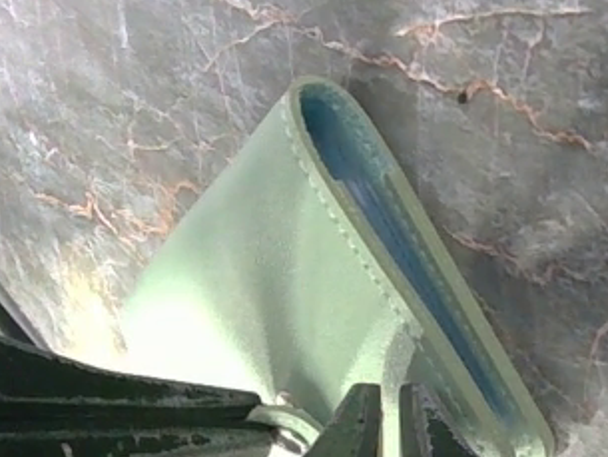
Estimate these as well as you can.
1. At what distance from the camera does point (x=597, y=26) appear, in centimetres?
About 11.1 centimetres.
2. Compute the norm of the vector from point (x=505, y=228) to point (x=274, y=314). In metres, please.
My estimate is 0.053 metres.
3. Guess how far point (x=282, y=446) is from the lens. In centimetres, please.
Roughly 17.7 centimetres from the viewpoint.
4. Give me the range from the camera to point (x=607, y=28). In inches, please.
Around 4.3 inches.
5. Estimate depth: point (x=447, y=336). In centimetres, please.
Roughly 14.7 centimetres from the viewpoint.
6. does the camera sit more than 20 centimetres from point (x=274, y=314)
No.
